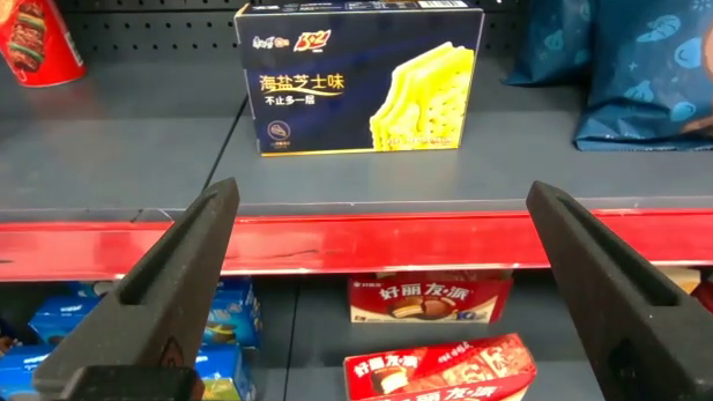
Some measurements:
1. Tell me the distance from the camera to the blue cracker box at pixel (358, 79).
about 10.9 inches
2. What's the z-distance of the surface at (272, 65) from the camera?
about 10.6 inches
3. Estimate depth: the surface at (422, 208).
about 10.5 inches
